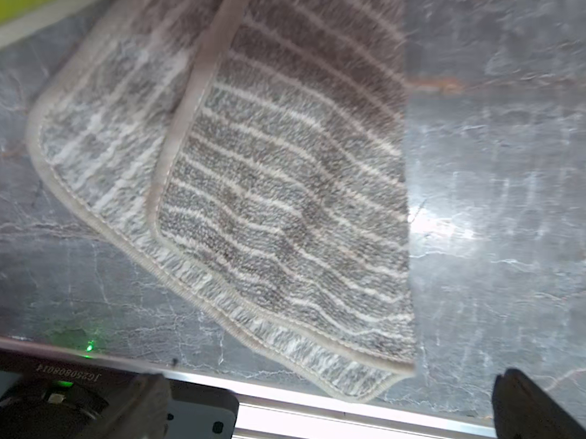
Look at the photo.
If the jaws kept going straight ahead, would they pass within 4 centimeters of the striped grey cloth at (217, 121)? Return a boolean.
false
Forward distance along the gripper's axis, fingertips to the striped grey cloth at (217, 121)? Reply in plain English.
The axial distance from the jaws to the striped grey cloth at (217, 121) is 0.095 meters.
